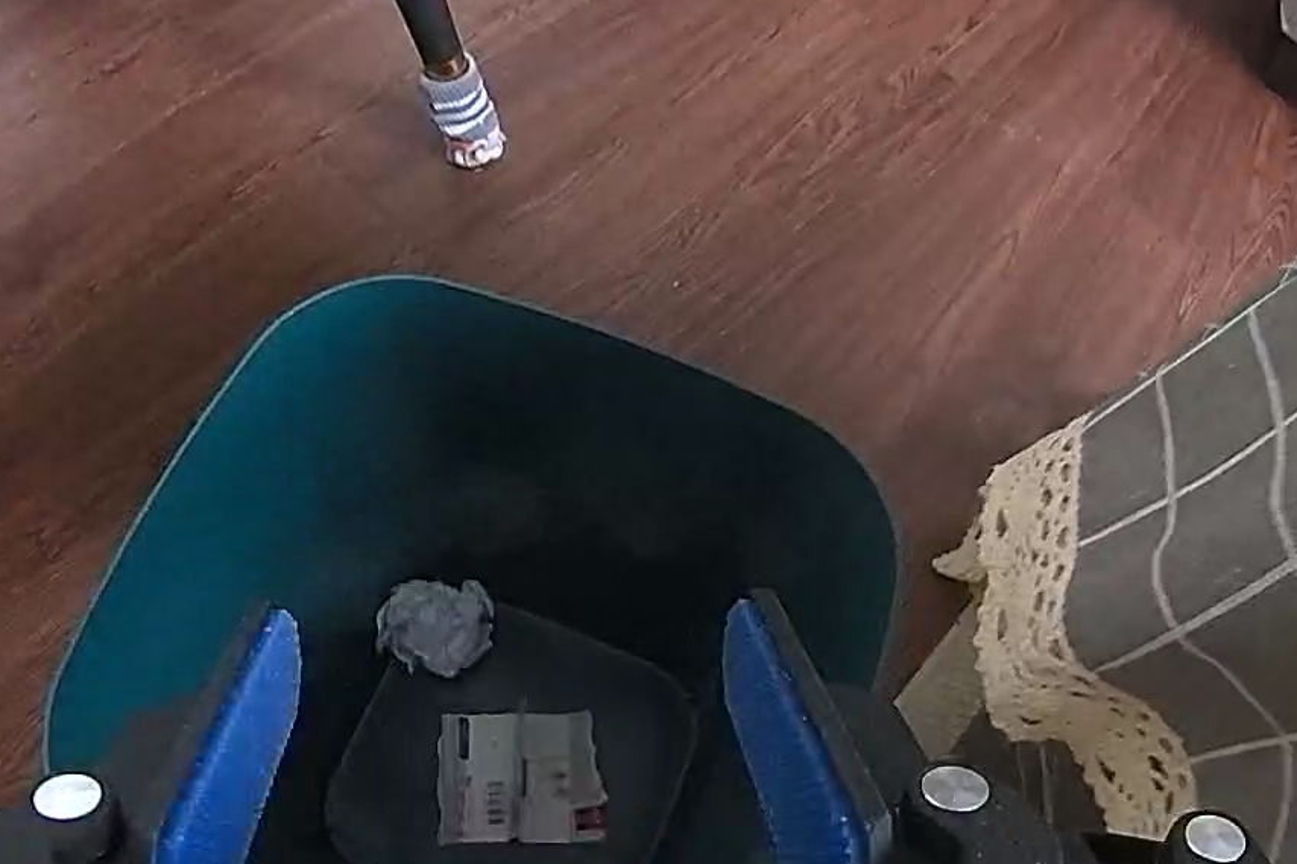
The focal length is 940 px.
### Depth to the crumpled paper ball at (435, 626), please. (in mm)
About 483mm.

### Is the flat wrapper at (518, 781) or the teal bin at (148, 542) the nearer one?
The teal bin is closer.

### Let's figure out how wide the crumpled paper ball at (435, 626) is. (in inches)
I'd put it at 2.4in.

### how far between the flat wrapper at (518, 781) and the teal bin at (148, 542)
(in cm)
Estimated: 27.9cm.

